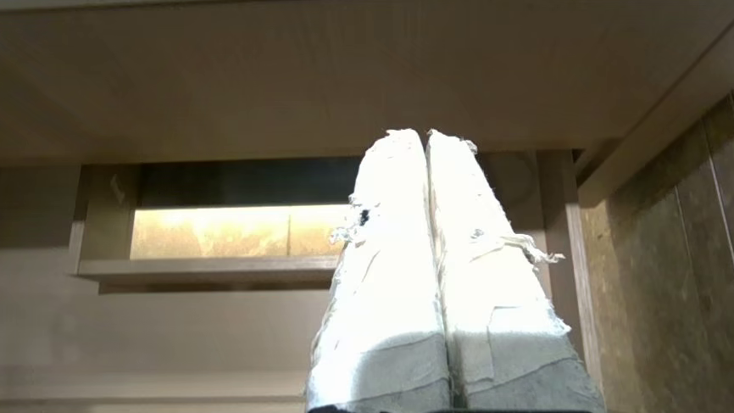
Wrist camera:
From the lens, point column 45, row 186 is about 84 centimeters away.
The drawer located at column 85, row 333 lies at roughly 77 centimeters from the camera.
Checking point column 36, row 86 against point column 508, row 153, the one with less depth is point column 36, row 86.
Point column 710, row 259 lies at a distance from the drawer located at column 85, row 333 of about 80 centimeters.
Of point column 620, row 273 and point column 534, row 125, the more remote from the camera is point column 620, row 273.
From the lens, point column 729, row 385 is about 53 centimeters away.
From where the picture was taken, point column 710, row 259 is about 55 centimeters away.
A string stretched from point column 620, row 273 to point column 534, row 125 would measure 36 centimeters.
